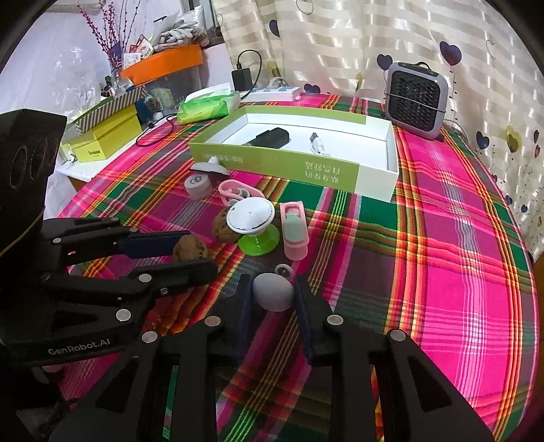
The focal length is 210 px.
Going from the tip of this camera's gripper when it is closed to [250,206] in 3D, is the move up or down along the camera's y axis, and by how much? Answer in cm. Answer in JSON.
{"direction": "up", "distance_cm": 5.2}

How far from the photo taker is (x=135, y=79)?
423 millimetres

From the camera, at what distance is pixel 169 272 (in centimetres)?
10.5

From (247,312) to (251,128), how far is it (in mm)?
308

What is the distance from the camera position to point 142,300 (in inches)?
3.26

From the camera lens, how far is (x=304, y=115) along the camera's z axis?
0.944ft

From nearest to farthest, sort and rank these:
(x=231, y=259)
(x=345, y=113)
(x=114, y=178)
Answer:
(x=231, y=259) → (x=345, y=113) → (x=114, y=178)

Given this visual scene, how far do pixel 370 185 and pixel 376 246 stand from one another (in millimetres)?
61

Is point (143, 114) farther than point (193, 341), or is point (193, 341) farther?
point (143, 114)

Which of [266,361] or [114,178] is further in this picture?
[114,178]

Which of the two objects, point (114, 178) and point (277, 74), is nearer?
point (114, 178)

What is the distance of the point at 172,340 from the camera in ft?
0.226

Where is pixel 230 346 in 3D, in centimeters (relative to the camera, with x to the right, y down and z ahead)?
(-1.6, 4.5, 6.9)

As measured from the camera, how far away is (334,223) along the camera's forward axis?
0.170m

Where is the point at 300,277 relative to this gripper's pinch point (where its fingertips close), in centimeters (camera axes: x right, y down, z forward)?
(1.5, -0.9, -1.8)

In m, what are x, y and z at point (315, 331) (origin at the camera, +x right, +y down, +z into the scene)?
(0.017, 0.040, 0.073)

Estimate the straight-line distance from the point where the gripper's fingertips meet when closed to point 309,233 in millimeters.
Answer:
57

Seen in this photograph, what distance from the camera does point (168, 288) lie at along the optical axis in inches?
3.94

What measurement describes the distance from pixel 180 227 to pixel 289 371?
15.5 cm

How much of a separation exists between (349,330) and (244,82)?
581 millimetres

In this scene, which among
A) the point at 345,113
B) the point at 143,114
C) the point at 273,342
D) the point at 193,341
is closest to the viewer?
the point at 193,341

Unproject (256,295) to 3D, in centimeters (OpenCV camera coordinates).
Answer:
(-0.8, 3.8, 11.3)

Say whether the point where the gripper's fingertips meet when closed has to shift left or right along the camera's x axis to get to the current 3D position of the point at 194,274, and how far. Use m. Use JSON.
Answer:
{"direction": "left", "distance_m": 0.047}

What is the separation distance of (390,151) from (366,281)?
0.575 feet

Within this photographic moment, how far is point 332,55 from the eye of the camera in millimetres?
376

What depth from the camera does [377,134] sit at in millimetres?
256

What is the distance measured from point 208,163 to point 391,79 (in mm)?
345
